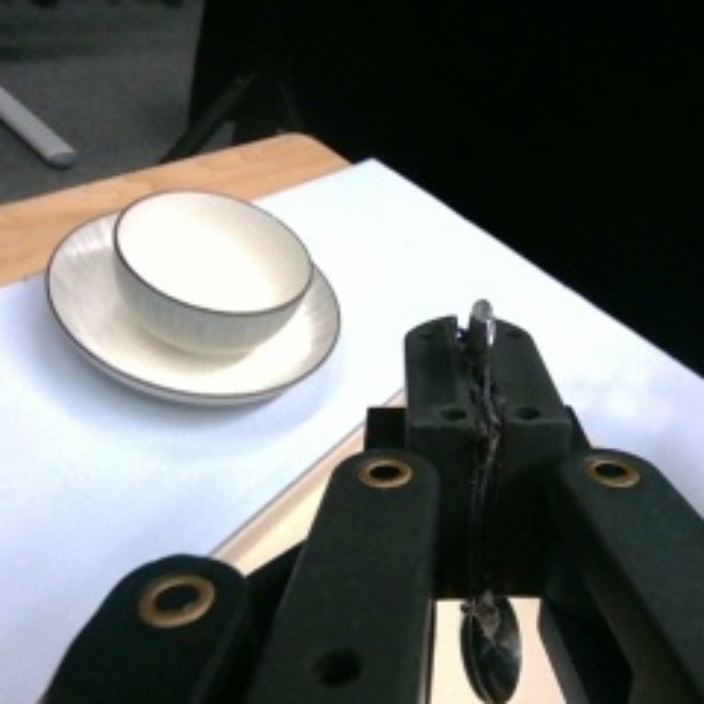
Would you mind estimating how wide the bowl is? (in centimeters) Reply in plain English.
Edge to edge, the bowl spans 11.4 centimeters.
